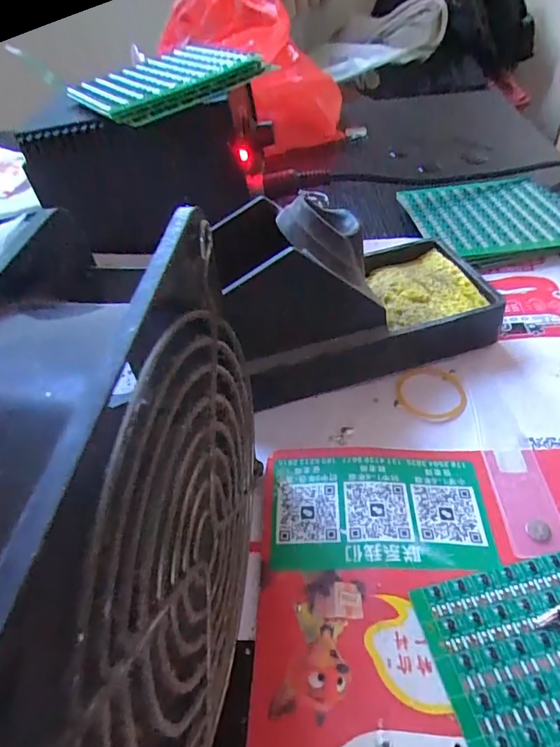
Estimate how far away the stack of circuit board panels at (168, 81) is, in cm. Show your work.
Edge pixels: (93, 113), (257, 54)
Actual size ≈ 10.8 cm
Size in the image = √((257 − 93)² + (113 − 54)²) = 174 px
Focal length ≈ 460 px
Depth = focal length × actual size ÷ size in the image = 460 × 10.8 ÷ 174 = 28.6 cm
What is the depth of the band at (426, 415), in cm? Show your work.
Edge pixels: (395, 396), (467, 397)
Actual size ≈ 3.4 cm
Size in the image = √((467 − 395)² + (397 − 396)²) = 72 px
Depth = focal length × actual size ÷ size in the image = 460 × 3.4 ÷ 72 = 21.7 cm
